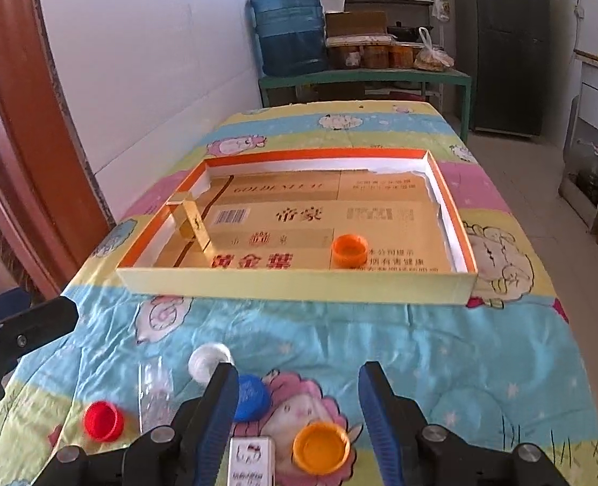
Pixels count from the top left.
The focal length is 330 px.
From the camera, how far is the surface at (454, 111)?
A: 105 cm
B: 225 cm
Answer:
B
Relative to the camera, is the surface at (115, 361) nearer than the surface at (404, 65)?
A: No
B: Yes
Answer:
B
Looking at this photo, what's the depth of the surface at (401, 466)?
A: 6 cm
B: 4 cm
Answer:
A
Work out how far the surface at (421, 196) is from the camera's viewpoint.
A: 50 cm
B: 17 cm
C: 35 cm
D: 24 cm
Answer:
C
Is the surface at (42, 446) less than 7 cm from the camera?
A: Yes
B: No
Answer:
B
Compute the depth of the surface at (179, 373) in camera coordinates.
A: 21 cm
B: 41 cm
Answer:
A
